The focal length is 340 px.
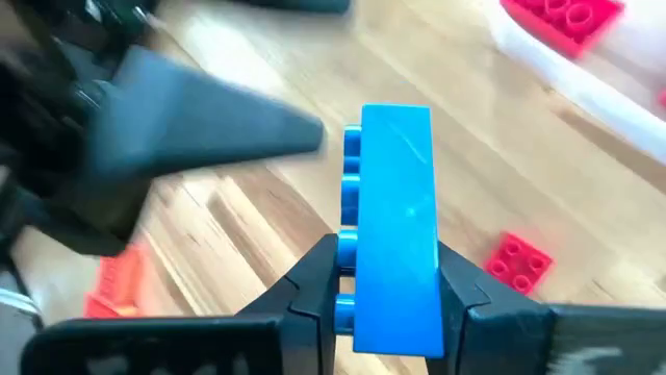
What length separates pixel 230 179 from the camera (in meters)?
0.33

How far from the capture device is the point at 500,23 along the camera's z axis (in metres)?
0.24

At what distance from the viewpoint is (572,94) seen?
0.739 ft

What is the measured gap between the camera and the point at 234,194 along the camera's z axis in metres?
0.33

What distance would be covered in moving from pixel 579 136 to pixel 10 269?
70.8 centimetres

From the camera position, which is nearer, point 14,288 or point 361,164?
point 361,164

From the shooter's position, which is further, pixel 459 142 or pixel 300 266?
pixel 459 142

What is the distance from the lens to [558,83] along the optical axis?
0.23 m

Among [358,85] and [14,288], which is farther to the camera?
[14,288]

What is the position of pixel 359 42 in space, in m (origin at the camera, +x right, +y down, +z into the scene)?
(0.017, -0.126, 0.288)

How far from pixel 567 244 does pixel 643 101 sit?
10.1cm

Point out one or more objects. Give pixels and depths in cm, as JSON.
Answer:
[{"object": "blue oblong block", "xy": [395, 229], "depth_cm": 8.2}]

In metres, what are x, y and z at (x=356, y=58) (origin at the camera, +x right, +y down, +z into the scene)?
(0.015, -0.111, 0.288)

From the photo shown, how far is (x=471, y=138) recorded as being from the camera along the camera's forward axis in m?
0.25

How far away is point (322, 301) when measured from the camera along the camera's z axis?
0.214 ft

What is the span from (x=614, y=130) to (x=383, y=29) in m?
0.18

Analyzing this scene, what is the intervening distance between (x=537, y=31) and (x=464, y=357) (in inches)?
9.49

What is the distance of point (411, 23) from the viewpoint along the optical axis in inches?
10.66
